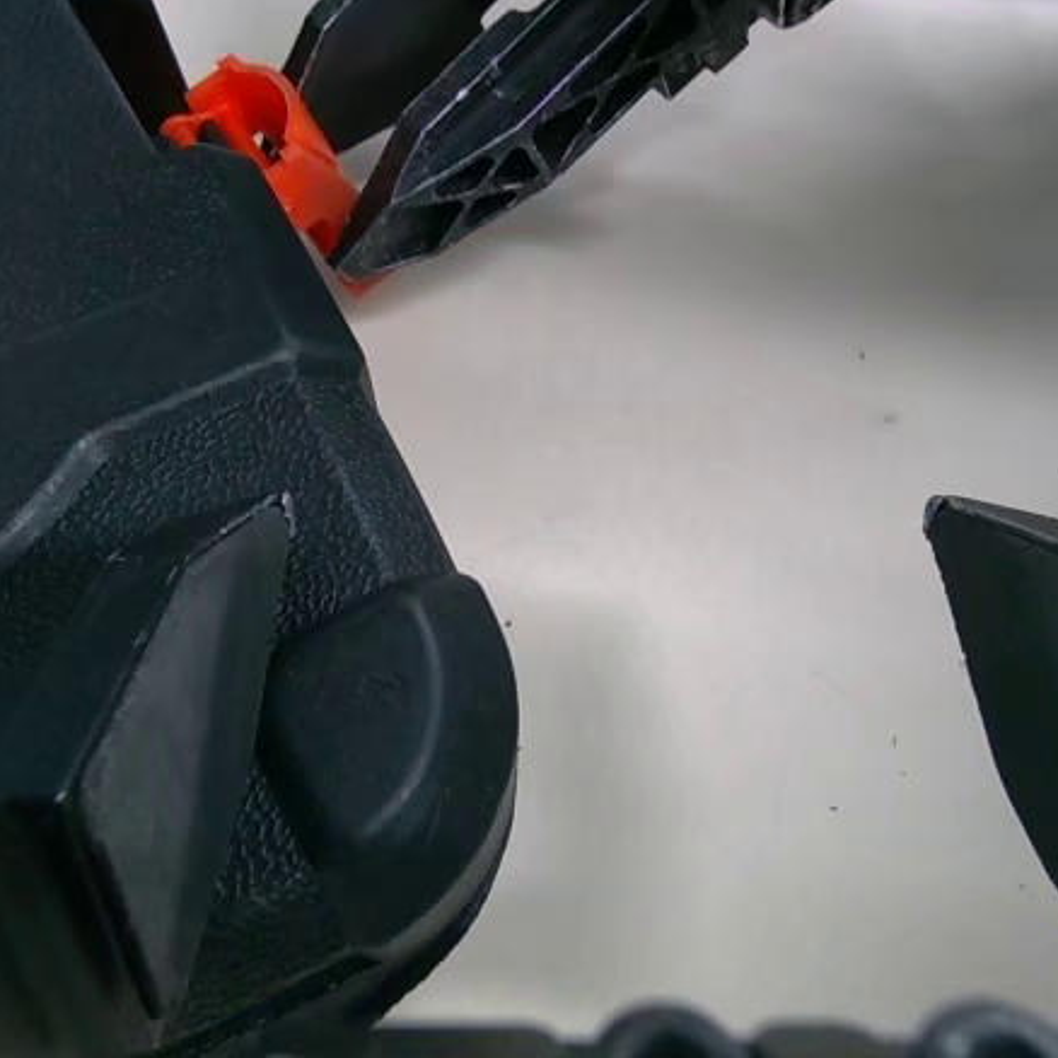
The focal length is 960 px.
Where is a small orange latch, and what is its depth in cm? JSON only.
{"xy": [250, 102], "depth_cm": 16.2}
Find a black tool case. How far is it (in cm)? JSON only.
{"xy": [61, 351], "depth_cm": 11.1}
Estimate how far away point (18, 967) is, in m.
0.058
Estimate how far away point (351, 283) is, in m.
0.177
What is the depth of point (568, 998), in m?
0.127
